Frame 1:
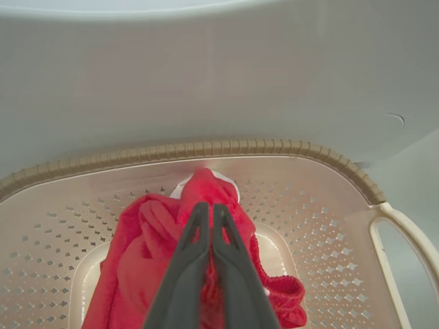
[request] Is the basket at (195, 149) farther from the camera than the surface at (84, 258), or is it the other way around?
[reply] The surface at (84, 258)
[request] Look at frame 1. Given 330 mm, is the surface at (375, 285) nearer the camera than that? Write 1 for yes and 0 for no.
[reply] 1
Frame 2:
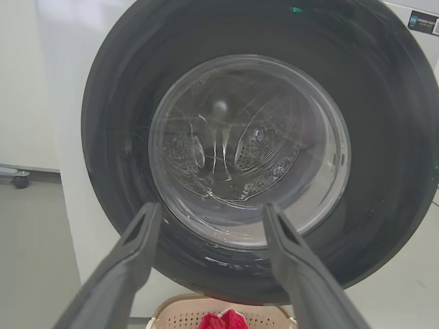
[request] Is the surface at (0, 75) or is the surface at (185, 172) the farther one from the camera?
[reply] The surface at (0, 75)
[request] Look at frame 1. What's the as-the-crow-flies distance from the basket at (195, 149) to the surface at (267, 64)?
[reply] About 69 mm
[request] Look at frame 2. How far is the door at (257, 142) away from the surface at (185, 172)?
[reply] About 138 mm
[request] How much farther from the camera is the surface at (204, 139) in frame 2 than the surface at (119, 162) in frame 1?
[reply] 267 mm
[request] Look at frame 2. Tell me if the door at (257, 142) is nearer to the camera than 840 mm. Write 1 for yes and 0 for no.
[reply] 1
